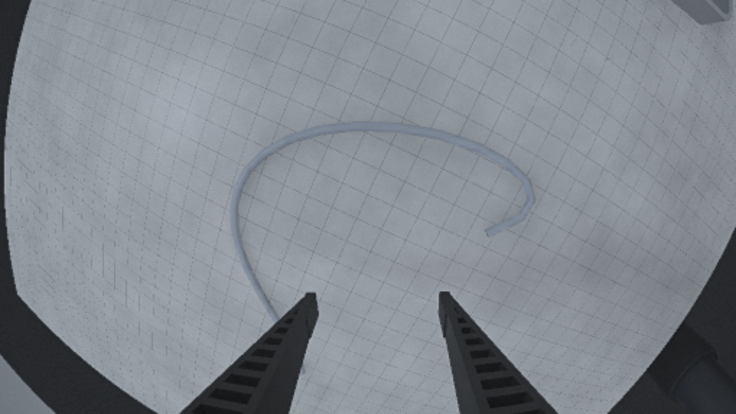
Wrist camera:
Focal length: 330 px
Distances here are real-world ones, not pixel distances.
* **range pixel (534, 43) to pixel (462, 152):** 8.9 centimetres
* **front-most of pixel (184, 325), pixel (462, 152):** pixel (462, 152)
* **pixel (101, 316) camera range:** 28.8 centimetres
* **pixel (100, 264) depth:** 26.5 centimetres
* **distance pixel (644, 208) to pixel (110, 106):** 45.0 centimetres
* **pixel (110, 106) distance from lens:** 21.8 centimetres
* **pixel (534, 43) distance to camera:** 18.0 centimetres
